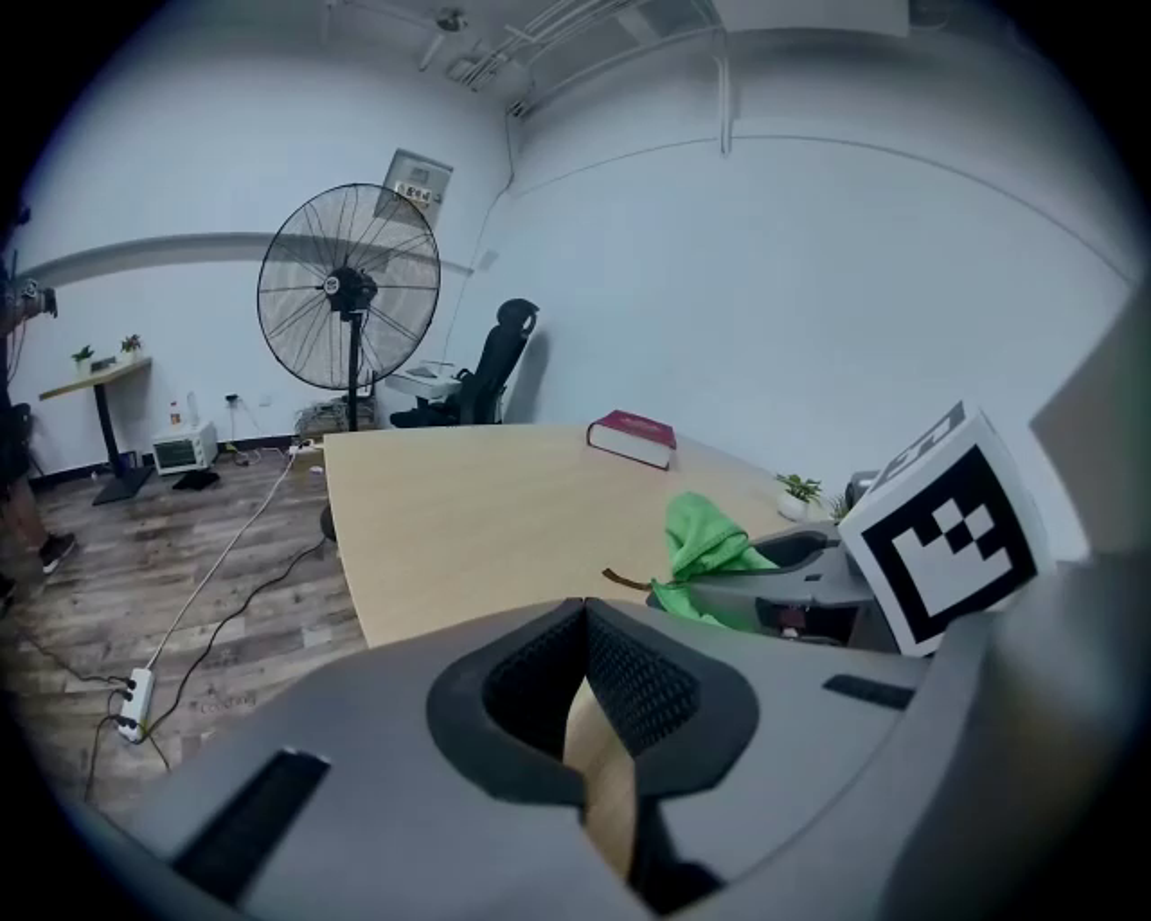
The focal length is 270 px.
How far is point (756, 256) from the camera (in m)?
0.749
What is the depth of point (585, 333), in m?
1.316
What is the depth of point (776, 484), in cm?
66.0
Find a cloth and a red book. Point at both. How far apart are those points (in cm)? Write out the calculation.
Cloth: at (705, 542), depth: about 17.4 cm
Red book: at (633, 436), depth: about 51.7 cm
Offset across the image: about 10.8 cm
Depth offset = 51.7 - 17.4 = 34.3 cm
Total distance = sqrt(offset across the image^2 + depth offset^2) = sqrt(10.8^2 + 34.3^2) = 36.0 cm
